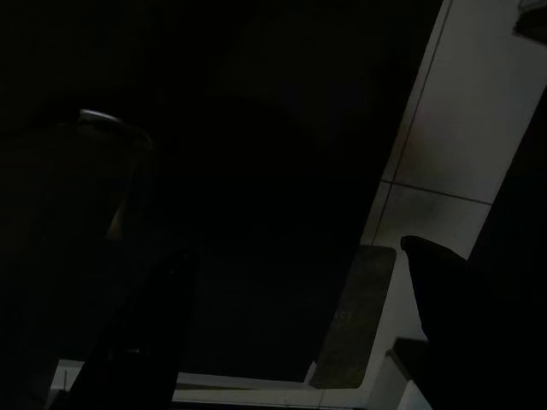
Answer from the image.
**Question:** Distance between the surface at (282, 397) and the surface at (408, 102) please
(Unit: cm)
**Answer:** Around 61.0 cm, point to point.

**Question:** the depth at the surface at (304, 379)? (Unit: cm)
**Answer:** Depth: 68.8 cm.

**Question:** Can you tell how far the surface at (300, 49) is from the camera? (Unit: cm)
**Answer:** That's 49.7 cm.

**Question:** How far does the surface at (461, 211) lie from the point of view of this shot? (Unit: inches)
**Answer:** Estimated at 24.8 in.

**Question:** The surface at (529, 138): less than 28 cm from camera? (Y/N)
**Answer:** N.

